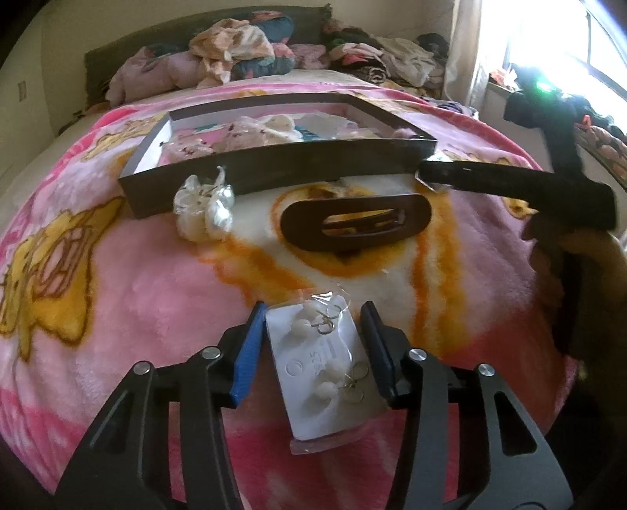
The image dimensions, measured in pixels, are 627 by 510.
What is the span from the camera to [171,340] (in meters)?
0.101

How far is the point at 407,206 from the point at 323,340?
0.350 ft

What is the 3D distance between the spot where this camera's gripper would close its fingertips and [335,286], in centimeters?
2.0

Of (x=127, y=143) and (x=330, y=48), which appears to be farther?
(x=330, y=48)

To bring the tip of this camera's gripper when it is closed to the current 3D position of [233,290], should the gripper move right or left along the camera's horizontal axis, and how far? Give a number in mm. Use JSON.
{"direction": "left", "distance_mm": 42}

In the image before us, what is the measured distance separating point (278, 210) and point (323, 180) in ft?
0.187

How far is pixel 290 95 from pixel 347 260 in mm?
320

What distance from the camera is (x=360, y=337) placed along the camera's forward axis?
0.100 meters

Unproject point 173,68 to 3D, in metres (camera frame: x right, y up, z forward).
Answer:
(-0.679, 0.881, 0.777)

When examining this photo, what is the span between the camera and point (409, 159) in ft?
0.703

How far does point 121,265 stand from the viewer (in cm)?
12.5

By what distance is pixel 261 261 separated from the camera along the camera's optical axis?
0.138 m

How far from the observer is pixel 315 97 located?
0.344m

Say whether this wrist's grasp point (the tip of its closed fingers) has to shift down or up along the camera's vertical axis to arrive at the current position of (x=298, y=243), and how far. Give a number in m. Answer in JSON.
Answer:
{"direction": "up", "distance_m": 0.038}

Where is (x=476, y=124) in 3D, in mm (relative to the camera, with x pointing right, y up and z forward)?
(377, 286, 406)

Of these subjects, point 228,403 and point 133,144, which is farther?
point 133,144

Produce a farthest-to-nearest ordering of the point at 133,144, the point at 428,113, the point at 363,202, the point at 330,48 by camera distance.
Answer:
the point at 330,48 > the point at 428,113 > the point at 133,144 > the point at 363,202

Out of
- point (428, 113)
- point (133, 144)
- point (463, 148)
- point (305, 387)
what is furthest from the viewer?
point (428, 113)

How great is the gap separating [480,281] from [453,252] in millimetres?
30

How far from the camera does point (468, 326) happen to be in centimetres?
11.7

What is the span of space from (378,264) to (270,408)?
103 millimetres

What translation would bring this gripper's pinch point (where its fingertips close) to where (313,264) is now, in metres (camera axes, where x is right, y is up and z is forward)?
(0.001, 0.026, 0.010)

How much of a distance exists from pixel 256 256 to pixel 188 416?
0.102 metres

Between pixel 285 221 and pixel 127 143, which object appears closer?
pixel 285 221

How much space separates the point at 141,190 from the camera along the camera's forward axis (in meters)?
0.145

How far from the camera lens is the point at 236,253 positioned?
0.141 m

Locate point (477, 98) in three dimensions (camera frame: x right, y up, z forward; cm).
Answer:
(122.1, 111.7, 121.2)
